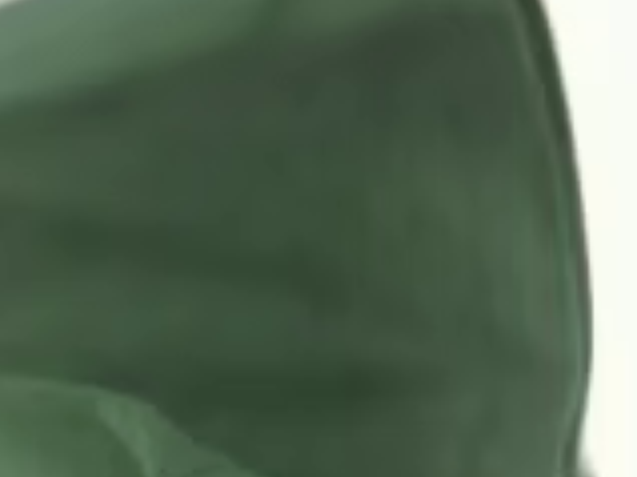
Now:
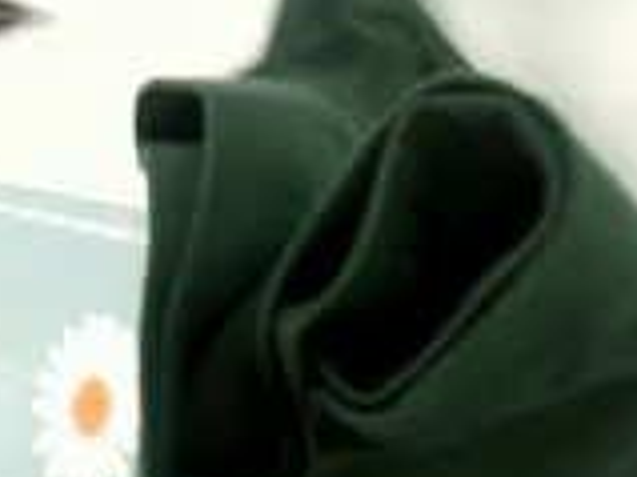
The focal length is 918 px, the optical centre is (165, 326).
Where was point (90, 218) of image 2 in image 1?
out of view
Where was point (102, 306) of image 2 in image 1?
out of view
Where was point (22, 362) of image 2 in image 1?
out of view
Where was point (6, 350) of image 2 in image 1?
out of view
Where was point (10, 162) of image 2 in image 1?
out of view
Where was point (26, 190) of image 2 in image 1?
out of view
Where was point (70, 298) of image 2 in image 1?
out of view
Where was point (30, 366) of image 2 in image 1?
out of view
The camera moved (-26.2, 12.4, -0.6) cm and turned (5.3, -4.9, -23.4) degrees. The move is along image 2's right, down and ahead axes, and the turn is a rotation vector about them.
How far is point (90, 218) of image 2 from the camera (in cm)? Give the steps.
Match in image 1: out of view, so can't triangulate
Depth ≈ 62.8 cm
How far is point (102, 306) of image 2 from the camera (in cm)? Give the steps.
Match in image 1: out of view, so can't triangulate
Depth ≈ 60.8 cm
